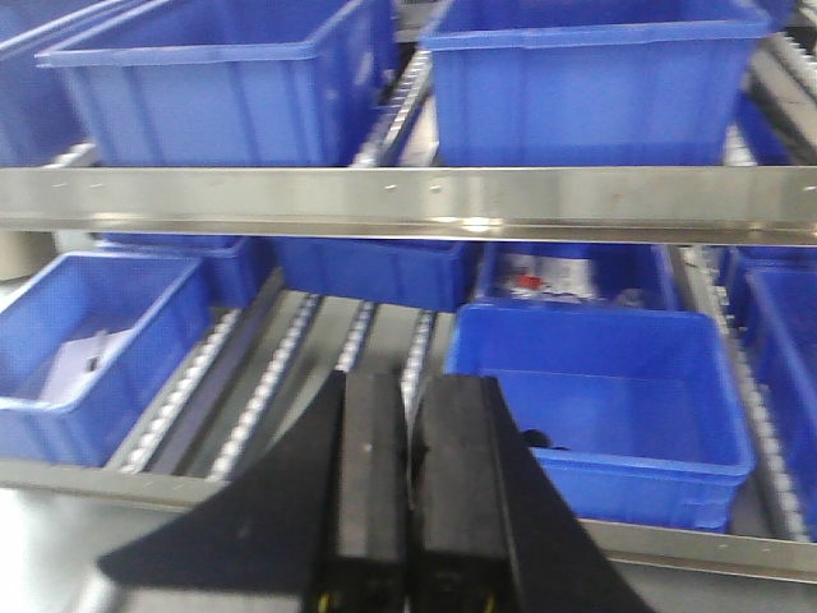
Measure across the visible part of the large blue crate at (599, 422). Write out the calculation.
Real size ≈ 37.8 cm
Edges: (594, 517), (605, 310)
Apparent size = √((605 - 594)² + (517 - 310)²) = 207 px
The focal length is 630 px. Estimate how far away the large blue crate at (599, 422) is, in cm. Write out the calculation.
Distance = focal length × real size / apparent size = 630 × 37.8 / 207 = 115.0 cm
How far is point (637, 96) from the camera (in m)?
0.678
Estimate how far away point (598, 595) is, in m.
0.066
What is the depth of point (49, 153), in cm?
96.4
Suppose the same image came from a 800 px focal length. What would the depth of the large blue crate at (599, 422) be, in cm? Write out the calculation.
Distance = focal length × real size / apparent size = 800 × 37.8 / 207 = 146.1 cm
